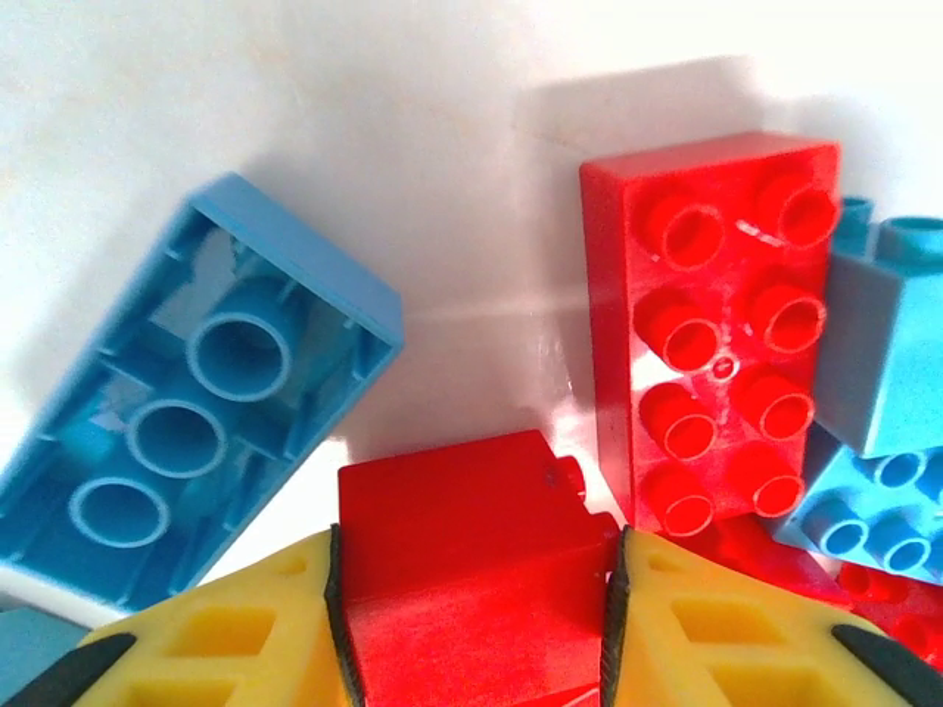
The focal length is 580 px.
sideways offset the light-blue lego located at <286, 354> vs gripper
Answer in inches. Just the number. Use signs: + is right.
-1.0
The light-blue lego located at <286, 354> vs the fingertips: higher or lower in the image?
higher
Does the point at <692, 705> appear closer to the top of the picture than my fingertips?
no
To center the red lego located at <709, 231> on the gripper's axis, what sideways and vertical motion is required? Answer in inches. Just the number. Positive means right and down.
1.2, -2.1
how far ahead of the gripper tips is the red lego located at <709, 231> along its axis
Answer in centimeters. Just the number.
1.0
